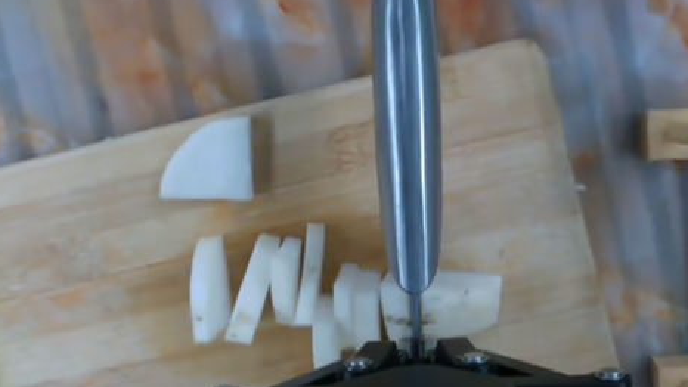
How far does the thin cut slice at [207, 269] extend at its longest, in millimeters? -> 45 mm.
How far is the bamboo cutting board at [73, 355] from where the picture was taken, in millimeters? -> 301 mm.
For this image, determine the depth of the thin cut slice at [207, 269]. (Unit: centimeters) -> 27.5 cm.
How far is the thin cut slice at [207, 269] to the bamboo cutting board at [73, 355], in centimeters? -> 8.5 cm.
